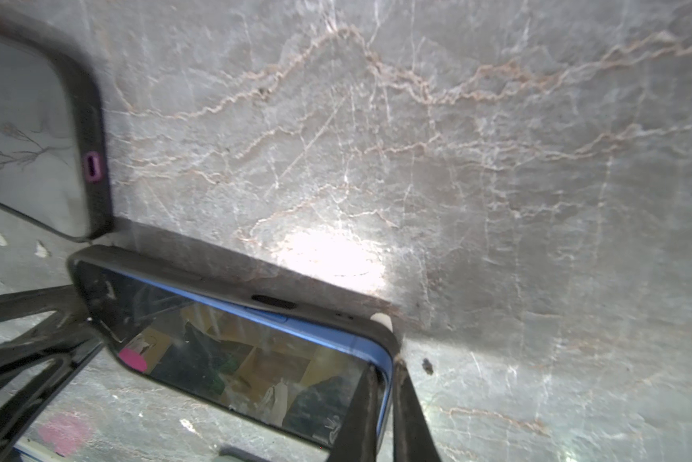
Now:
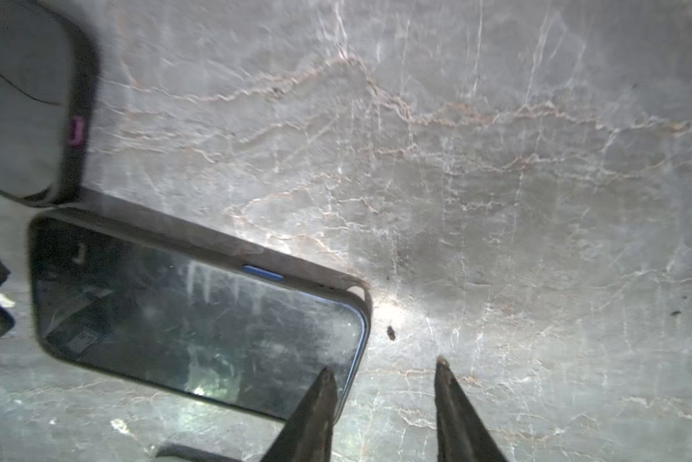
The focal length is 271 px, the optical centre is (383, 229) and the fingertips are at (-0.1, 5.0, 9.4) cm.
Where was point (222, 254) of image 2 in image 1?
[233, 282]
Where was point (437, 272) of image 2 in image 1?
[482, 298]
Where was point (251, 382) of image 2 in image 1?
[281, 410]
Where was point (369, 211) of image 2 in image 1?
[387, 226]
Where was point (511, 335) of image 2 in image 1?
[595, 380]
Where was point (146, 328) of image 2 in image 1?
[180, 355]
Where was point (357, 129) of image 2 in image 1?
[361, 125]
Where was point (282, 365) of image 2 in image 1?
[306, 401]
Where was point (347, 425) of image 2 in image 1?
[388, 456]
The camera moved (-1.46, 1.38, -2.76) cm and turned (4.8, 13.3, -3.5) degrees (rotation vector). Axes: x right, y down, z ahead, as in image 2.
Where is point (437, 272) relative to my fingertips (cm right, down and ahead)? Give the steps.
Same point in image 1: (482, 298)
Lens distortion: small
With the camera's turn undone = (482, 298) rotated by (-4.8, -13.3, 3.5) degrees = (412, 322)
Parallax in y = 322 - 272 = 50 px
Pixels from centre = 322 - 229 = 93 px
Depth = (focal length · move down - pixels from centre · move ahead) / parallax = (271 · 1.38 - 93 · (-2.76)) / 50 = (373.98 - (-256.68)) / 50 = 630.66 / 50 = 12.6 cm
Right of the camera = (x - centre x) · depth / focal length = (437 - 383) · 12.6 / 271 = 2.5 cm
Down from the camera = (y - centre y) · depth / focal length = (272 - 229) · 12.6 / 271 = 2.0 cm
Offset = (right, down, depth) - fingertips = (2.5, 2.0, 12.6) - (-0.1, 5.0, 9.4) = (2.6, -3.0, 3.2) cm
Would closing now pinch that exact spot? no
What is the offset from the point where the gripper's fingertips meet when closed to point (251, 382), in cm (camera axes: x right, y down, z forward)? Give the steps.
Same point in image 1: (281, 410)
Lens distortion: small
With the camera's turn undone = (281, 410) rotated by (-4.8, -13.3, 3.5) degrees = (175, 464)
Parallax in y = 464 - 382 = 82 px
Pixels from centre = 464 - 229 = 235 px
Depth = (focal length · move down - pixels from centre · move ahead) / parallax = (271 · 1.38 - 235 · (-2.76)) / 82 = (373.98 - (-648.6)) / 82 = 1022.58 / 82 = 12.5 cm
Right of the camera ≈ -6.1 cm
Down from the camera ≈ 6.7 cm
Offset = (right, down, depth) - fingertips = (-6.1, 6.7, 12.5) - (-0.1, 5.0, 9.4) = (-6.0, 1.7, 3.1) cm
Would closing now pinch that exact spot? no
